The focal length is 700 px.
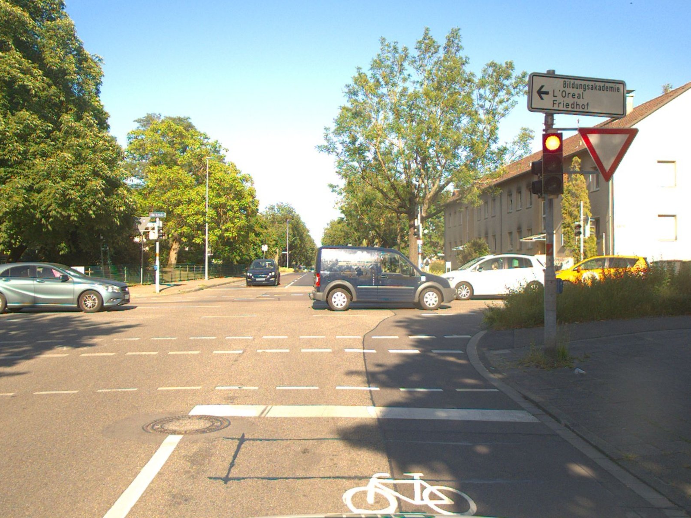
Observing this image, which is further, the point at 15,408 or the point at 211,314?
the point at 211,314

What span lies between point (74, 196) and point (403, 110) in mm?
15274

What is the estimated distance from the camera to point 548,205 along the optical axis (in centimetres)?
4518

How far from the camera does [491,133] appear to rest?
3730cm

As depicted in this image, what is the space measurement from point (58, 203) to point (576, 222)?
71.1 feet

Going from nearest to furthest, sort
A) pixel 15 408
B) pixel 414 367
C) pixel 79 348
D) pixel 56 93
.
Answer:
pixel 15 408 → pixel 414 367 → pixel 79 348 → pixel 56 93

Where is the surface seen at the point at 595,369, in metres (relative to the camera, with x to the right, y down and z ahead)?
(3.22, 1.36, 9.00)

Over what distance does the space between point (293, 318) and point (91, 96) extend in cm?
2122

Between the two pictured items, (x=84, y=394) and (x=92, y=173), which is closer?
(x=84, y=394)

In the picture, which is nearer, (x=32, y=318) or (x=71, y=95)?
(x=32, y=318)

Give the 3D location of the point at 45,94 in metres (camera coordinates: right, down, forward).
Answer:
(-13.98, -7.30, 32.45)

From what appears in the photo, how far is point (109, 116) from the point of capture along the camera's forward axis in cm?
4205

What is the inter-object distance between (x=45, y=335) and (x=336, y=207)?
2366 inches

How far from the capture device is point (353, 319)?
55.1 feet

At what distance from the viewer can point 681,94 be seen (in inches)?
1476

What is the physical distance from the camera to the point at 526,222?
163ft

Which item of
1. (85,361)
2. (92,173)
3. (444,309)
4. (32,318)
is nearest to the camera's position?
(85,361)

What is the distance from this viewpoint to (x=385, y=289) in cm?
2008

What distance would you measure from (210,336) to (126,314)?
695cm

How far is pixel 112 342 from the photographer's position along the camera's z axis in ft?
42.0

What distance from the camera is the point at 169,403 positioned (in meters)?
7.26

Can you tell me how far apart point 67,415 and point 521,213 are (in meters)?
46.6

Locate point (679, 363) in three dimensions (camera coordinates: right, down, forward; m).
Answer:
(4.31, 1.29, 9.03)
